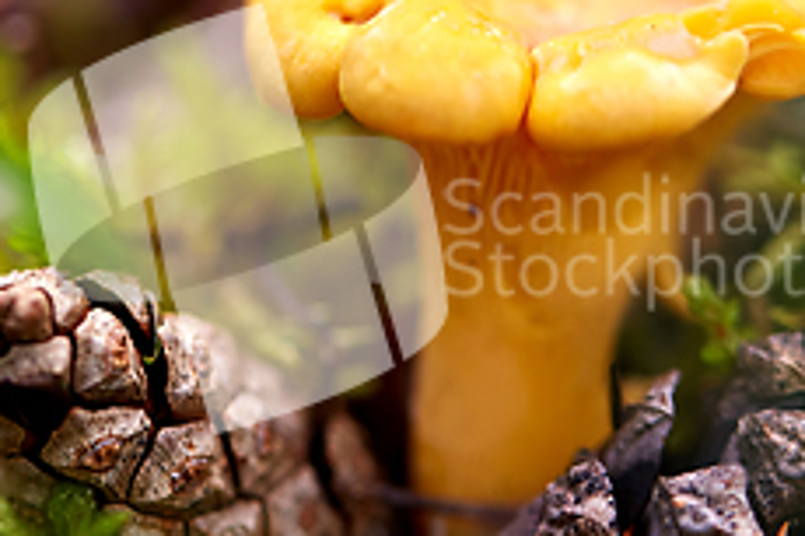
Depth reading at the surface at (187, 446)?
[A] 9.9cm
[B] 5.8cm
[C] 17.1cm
A
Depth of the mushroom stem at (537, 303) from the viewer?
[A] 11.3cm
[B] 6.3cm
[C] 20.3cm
A
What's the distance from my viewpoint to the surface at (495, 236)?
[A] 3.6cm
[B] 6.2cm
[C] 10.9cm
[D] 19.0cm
C
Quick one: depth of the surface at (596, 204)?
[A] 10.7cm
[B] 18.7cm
A
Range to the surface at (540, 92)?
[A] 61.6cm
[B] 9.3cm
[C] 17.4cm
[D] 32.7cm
B
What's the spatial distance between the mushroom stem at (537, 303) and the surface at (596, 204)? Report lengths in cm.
1.1cm
